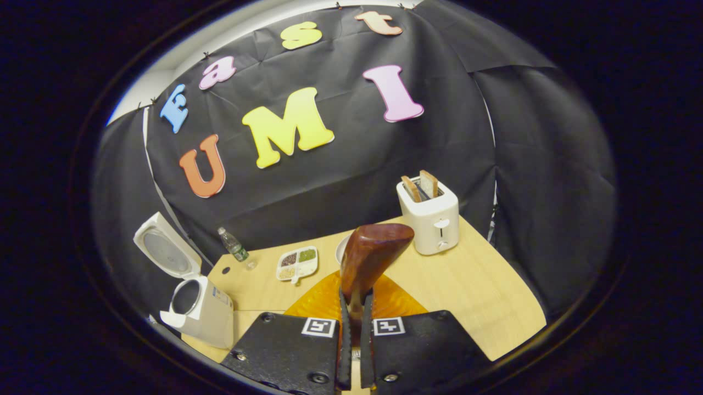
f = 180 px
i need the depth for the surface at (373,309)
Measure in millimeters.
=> 83 mm
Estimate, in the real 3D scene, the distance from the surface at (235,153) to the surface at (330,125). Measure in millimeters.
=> 458 mm
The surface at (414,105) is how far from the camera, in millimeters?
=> 603 mm
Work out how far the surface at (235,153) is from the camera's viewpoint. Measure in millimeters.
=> 652 mm
